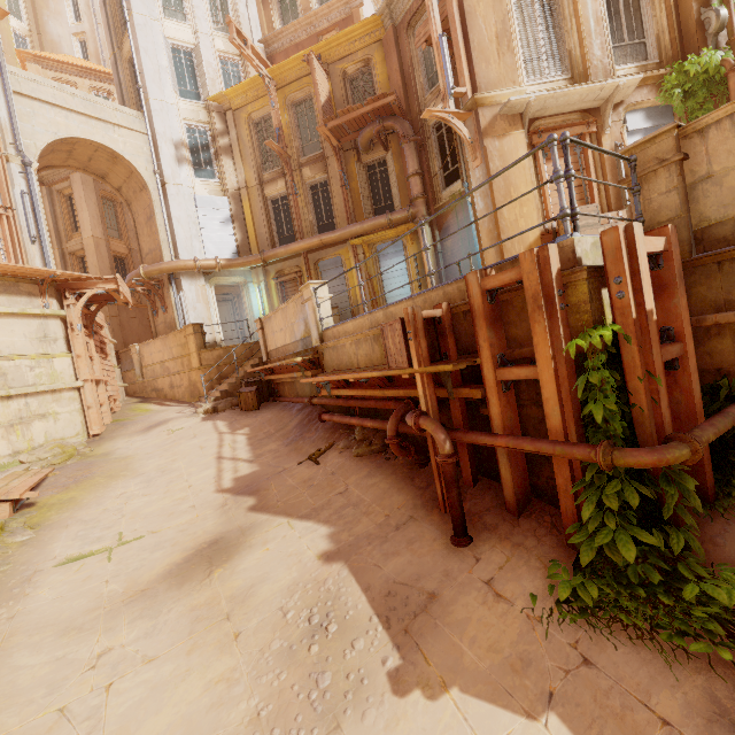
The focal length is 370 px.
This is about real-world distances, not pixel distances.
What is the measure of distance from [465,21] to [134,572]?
12701 millimetres

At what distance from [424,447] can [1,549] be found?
6557mm

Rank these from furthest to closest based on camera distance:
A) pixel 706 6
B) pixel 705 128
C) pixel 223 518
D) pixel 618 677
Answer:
pixel 706 6
pixel 223 518
pixel 705 128
pixel 618 677

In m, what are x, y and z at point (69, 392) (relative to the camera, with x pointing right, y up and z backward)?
(-8.82, -0.73, -10.88)

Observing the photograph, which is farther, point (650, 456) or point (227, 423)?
point (227, 423)

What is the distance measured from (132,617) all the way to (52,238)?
2743 cm

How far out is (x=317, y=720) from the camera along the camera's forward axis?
2730 mm

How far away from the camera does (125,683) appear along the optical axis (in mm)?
3311

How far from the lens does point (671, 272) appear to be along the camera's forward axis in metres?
3.47

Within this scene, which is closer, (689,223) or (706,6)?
(689,223)

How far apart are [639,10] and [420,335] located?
462 inches

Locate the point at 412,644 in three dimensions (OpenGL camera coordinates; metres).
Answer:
(0.38, -2.35, -3.12)

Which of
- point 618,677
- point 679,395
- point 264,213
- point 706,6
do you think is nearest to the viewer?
point 618,677

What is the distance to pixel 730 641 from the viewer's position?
254 cm

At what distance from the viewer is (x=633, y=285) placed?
3148 mm

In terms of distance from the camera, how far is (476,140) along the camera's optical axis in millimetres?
8766

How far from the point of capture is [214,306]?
1788cm

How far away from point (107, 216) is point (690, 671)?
1225 inches

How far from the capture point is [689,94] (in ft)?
28.8

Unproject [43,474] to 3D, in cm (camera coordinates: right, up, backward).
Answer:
(-705, -233, -799)

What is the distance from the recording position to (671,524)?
316 cm

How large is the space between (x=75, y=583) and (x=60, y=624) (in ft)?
2.41

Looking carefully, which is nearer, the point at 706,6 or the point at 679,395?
the point at 679,395
